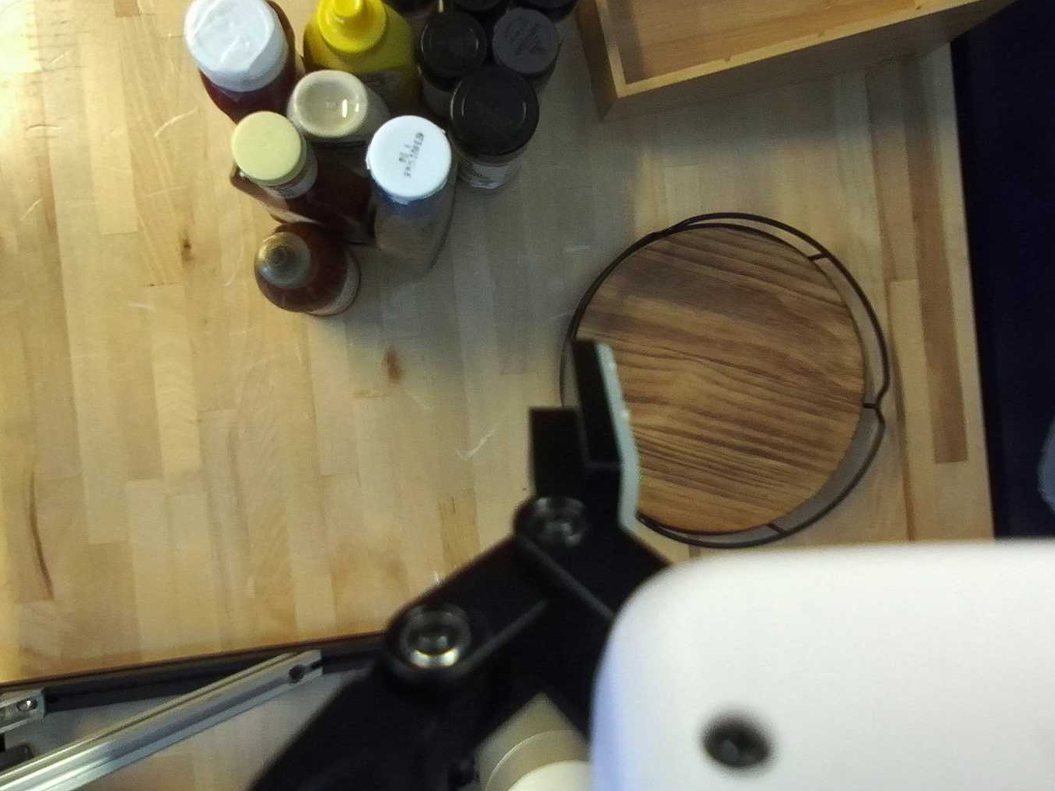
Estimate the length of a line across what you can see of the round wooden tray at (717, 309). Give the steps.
Actual span ≈ 24.7 cm
Edges: (677, 227), (793, 530)
Span in pixels = √((793 - 677)² + (530 - 227)²) = 324 px
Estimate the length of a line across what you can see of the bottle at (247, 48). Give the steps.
Actual span ≈ 5.5 cm
Edges: (195, 61), (291, 39)
Span in pixels = √((291 - 195)² + (61 - 39)²) = 98 px
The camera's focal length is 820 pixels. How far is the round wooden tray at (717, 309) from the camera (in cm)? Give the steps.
Depth = focal length · actual span / span in pixels = 820 · 24.7 / 324 = 62.5 cm
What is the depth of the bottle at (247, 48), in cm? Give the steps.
Depth = focal length · actual span / span in pixels = 820 · 5.5 / 98 = 46.0 cm
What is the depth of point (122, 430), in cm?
59.9
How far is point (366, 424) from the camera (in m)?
0.613
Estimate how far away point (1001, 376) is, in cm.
84.3
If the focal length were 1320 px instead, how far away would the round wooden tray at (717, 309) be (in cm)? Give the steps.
Depth = focal length · actual span / span in pixels = 1320 · 24.7 / 324 = 100.6 cm
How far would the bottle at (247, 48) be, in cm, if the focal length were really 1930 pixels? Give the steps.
Depth = focal length · actual span / span in pixels = 1930 · 5.5 / 98 = 108.3 cm
